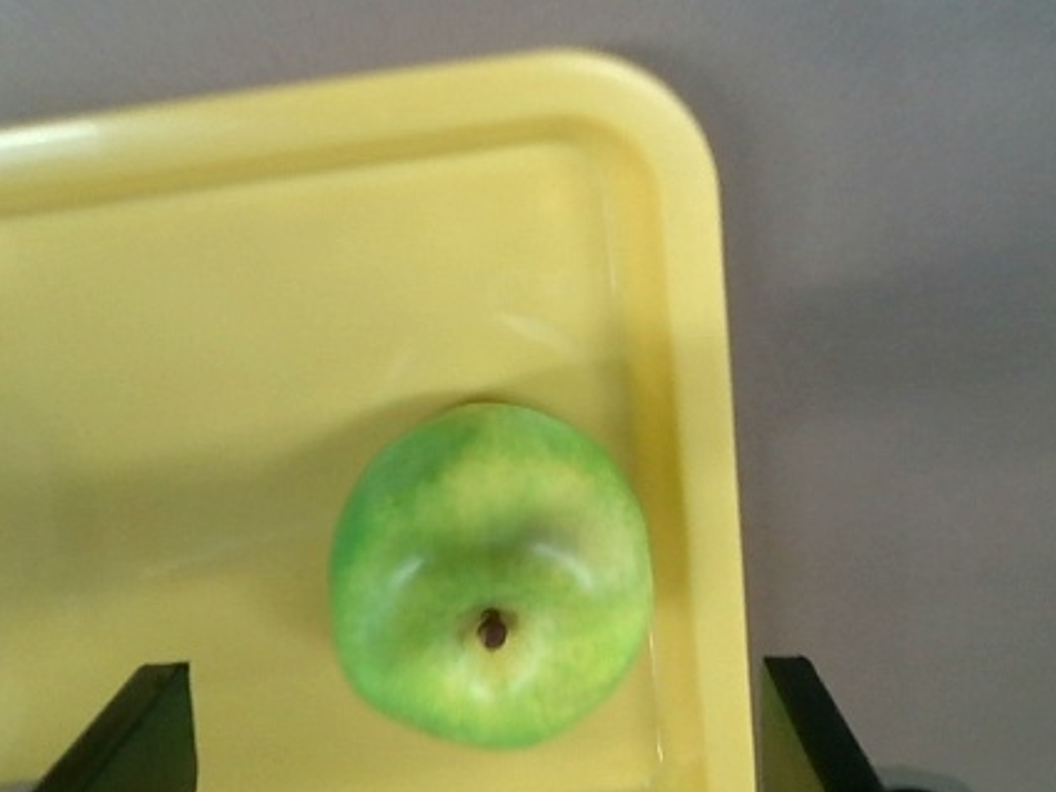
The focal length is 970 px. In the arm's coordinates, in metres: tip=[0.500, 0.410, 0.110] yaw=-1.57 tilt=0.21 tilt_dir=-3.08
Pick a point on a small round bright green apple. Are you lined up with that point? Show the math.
Small round bright green apple: at (489, 554)
Going straight down, the gripper lands at: (486, 530)
Offset right in the image ~ 0.001 m
Offset up in the image ~ -0.004 m
Image right, in the arm's axes = (cos(yaw), sin(yaw)) = (cos(-1.57), sin(-1.57)) = (0.001, -1.000)
Image up, in the arm's axes = (-sin(yaw), cos(yaw)) = (1.000, 0.001)
Move = offset right * image right + offset up * image up = 0.001 * (0.001, -1.000) + (-0.004) * (1.000, 0.001) = (-0.004, -0.001) m
Goal = tip + move = (0.500, 0.410) + (-0.004, -0.001) = (0.496, 0.409) m
Distance to move = sqrt((-0.004)**2 + (-0.001)**2) = 0.004 m
Lined up (within 0.02 m)? 0.004 < 0.02, so yes
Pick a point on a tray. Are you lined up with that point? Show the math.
Tray: at (78, 372)
Going straight down, the gripper lands at: (486, 530)
Offset right in the image ~ -0.108 m
Offset up in the image ~ 0.018 m
Image right, in the arm's axes = (cos(yaw), sin(yaw)) = (cos(-1.57), sin(-1.57)) = (0.001, -1.000)
Image up, in the arm's axes = (-sin(yaw), cos(yaw)) = (1.000, 0.001)
Move = offset right * image right + offset up * image up = -0.108 * (0.001, -1.000) + 0.018 * (1.000, 0.001) = (0.018, 0.108) m
Goal = tip + move = (0.500, 0.410) + (0.018, 0.108) = (0.518, 0.518) m
Distance to move = sqrt(0.018**2 + 0.108**2) = 0.109 m
Lined up (within 0.02 m)? 0.109 >= 0.02, so no
